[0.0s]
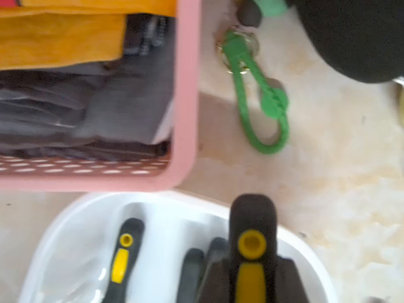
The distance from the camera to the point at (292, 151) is 0.209 meters.
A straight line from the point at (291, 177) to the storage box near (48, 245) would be 0.158 meters long.
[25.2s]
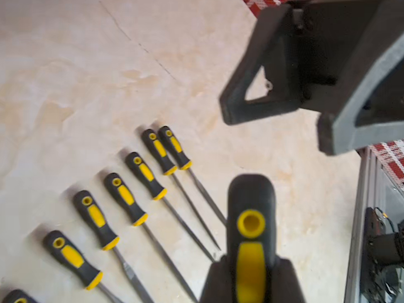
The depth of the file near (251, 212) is 0.083 meters.
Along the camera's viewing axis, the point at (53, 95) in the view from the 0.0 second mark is 0.151 meters out.
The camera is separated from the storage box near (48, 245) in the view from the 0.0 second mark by 0.175 meters.
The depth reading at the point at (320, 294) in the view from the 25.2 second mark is 0.466 meters.
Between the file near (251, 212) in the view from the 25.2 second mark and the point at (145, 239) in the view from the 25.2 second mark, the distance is 0.279 meters.
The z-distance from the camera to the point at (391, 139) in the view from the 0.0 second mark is 0.198 meters.
